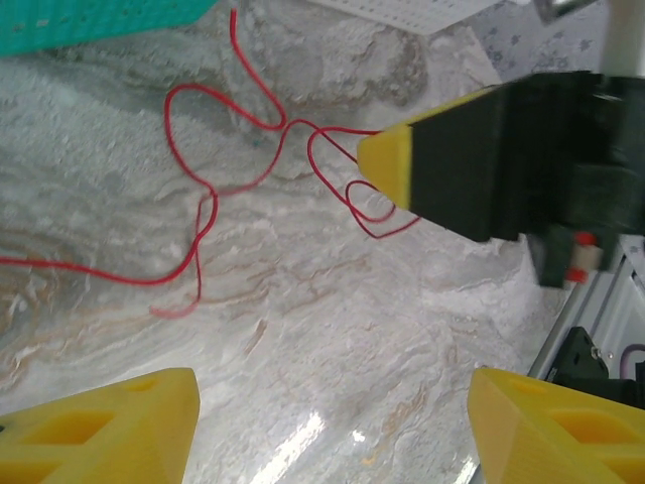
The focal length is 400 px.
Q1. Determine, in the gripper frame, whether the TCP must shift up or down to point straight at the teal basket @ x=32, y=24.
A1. up

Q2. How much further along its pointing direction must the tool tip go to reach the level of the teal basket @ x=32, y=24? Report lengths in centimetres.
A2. 14.4

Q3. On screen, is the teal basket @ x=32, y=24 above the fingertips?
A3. yes

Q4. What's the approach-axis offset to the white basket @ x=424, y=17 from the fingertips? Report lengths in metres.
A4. 0.378

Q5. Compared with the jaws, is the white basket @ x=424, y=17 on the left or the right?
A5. right

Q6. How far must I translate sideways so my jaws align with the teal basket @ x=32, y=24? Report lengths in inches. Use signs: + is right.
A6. -5.7

